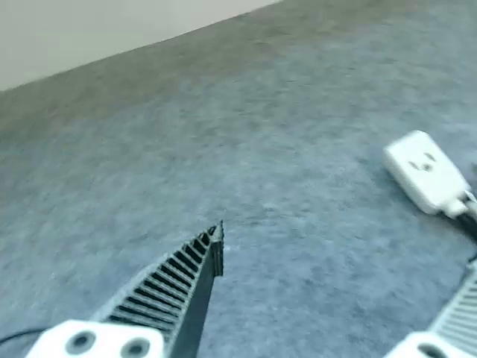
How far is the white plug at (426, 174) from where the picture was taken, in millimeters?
222 millimeters
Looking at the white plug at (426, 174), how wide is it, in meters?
0.035 meters
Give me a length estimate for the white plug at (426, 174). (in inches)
2.4 inches
